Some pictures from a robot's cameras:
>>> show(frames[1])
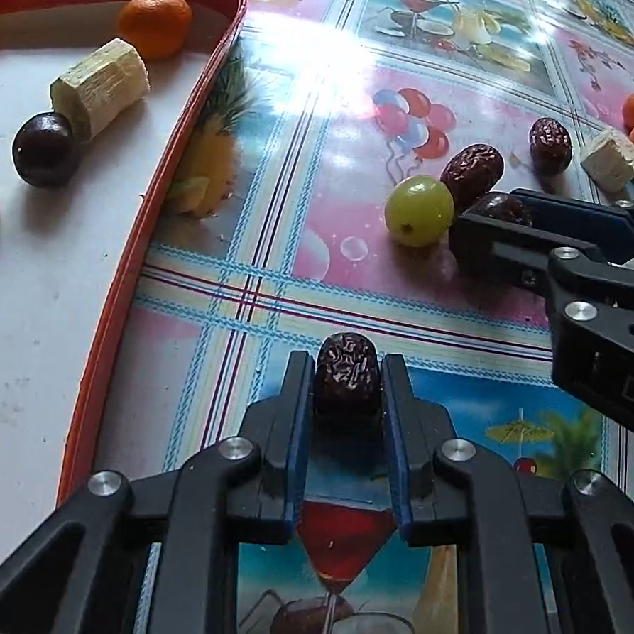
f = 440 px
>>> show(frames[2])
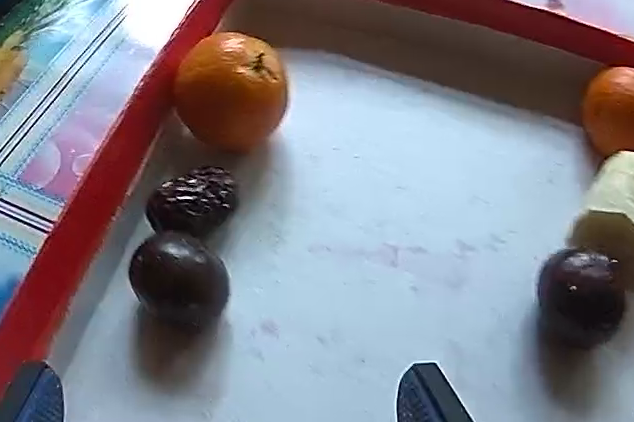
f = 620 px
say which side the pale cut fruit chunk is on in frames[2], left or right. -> right
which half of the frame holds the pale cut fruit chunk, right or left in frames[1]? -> left
